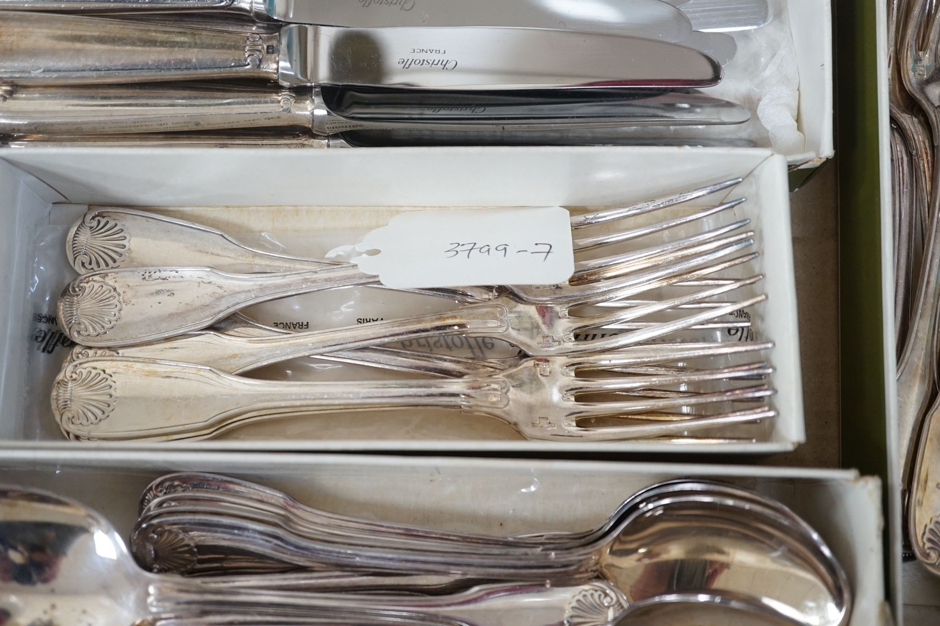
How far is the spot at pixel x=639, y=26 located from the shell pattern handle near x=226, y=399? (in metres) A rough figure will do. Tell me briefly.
Around 0.16 meters, point to point.
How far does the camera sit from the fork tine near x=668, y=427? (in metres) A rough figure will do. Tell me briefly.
About 0.24 meters from the camera.
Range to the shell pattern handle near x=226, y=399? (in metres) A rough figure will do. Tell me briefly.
0.24 meters or so.
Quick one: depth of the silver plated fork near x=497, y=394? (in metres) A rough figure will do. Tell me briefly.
About 0.24 meters from the camera.
